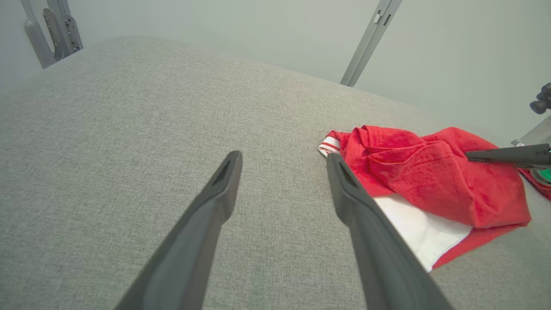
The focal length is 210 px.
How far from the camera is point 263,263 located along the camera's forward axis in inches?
6.90

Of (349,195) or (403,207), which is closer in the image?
(349,195)

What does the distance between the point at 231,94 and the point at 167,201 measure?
18.1 centimetres

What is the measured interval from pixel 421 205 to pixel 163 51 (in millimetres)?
449

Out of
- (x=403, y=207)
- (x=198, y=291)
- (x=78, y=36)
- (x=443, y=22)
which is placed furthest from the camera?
(x=78, y=36)

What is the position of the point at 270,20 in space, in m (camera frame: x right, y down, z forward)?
(-0.007, -0.389, 0.640)

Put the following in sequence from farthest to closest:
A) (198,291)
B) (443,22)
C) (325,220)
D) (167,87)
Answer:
(443,22) > (167,87) > (325,220) > (198,291)

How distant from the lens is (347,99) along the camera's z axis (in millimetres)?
402

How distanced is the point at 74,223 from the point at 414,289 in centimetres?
22.1

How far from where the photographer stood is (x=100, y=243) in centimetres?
15.6

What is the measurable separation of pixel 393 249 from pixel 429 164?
0.682 feet

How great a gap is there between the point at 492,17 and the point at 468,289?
0.817 metres

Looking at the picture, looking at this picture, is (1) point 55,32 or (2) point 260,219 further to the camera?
(1) point 55,32

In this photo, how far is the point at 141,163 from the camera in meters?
0.204

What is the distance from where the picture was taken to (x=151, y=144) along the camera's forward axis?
8.68 inches

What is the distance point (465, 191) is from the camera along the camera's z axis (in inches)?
8.07

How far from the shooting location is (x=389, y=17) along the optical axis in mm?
622

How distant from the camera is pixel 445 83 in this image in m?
0.747

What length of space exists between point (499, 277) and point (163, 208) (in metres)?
0.364

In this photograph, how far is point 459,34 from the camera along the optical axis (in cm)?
63.8

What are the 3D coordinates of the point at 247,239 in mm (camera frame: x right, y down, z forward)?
(-23, 79, 183)

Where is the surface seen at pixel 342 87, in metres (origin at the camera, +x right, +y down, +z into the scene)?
(0.148, -0.132, 0.456)

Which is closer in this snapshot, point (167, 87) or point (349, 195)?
point (349, 195)
